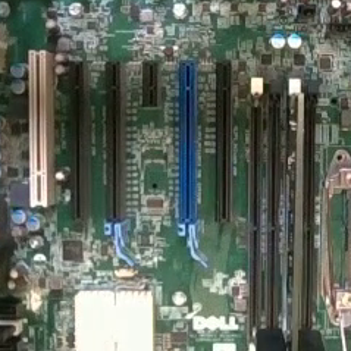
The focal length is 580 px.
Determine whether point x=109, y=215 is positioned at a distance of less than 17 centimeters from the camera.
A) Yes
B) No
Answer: B)
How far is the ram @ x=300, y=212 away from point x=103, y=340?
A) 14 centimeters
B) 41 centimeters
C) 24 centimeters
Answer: A)
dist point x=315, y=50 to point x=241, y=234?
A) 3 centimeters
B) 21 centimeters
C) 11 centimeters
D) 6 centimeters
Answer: C)
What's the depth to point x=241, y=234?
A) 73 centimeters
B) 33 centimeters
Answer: B)
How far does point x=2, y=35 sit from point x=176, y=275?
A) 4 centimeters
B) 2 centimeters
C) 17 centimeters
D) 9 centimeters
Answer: C)
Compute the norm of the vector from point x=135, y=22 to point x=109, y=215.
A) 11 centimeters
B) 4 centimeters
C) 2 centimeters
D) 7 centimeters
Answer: A)
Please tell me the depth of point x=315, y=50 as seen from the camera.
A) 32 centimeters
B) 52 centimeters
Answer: A)
